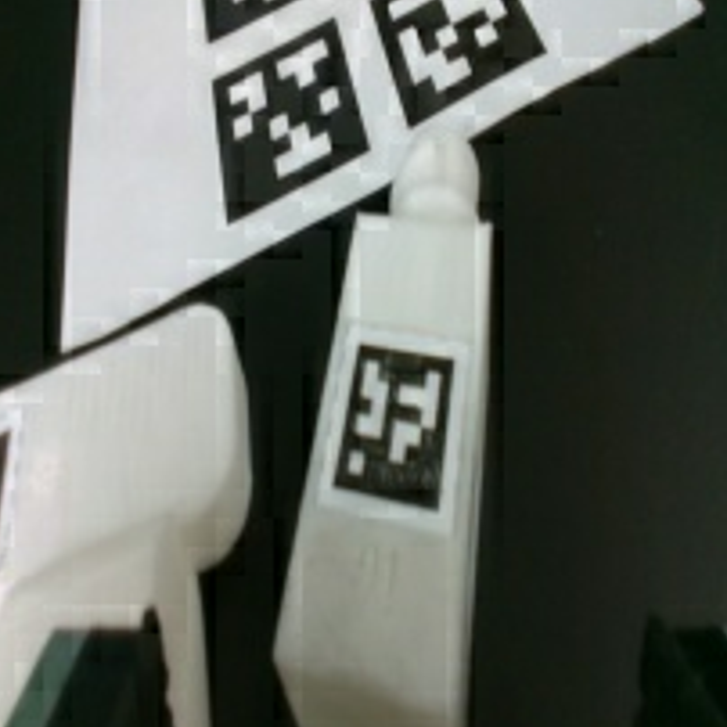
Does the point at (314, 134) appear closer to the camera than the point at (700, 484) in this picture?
no

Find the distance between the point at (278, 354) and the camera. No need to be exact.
16 cm

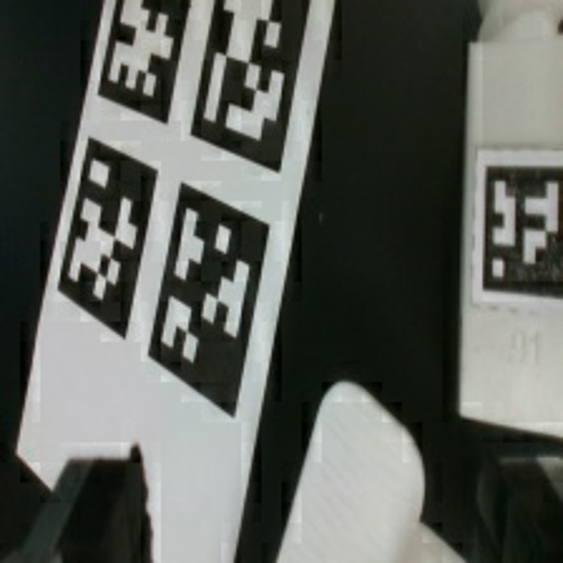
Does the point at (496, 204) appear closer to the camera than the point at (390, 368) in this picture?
yes

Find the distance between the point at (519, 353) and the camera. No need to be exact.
10 cm

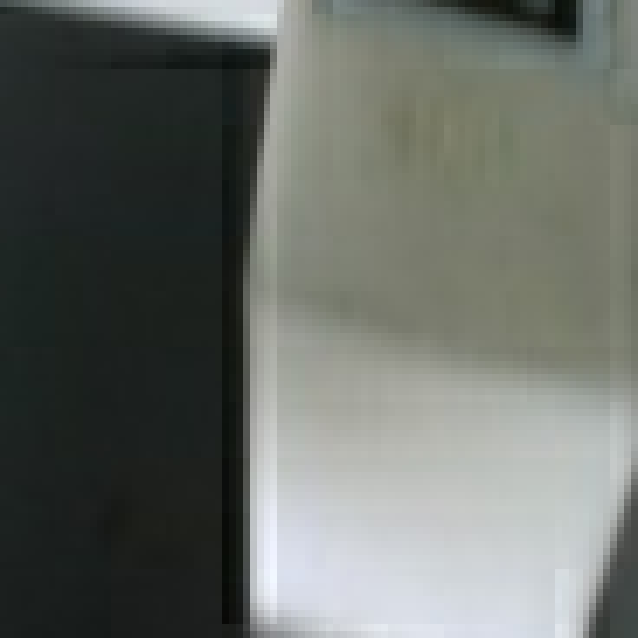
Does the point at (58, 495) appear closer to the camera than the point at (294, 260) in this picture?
no

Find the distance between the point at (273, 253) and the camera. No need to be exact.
9 cm

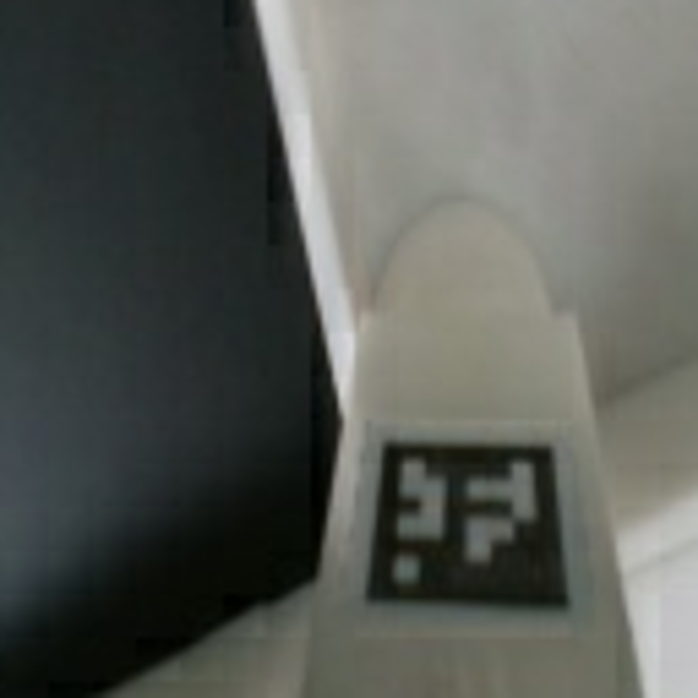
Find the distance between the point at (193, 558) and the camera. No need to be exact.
17 cm

